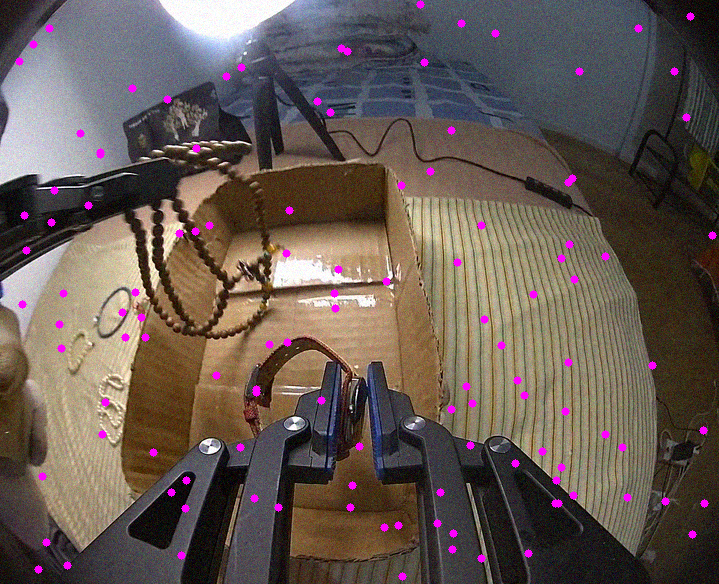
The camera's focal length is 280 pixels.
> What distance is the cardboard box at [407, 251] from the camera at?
171 mm.
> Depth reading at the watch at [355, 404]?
109 mm.
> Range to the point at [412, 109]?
455 mm.
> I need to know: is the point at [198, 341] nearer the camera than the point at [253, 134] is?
Yep.
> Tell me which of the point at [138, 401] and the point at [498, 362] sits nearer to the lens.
The point at [138, 401].
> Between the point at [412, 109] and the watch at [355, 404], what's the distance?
560 mm.
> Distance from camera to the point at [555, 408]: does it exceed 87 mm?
Yep.
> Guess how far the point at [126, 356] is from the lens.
205 mm.
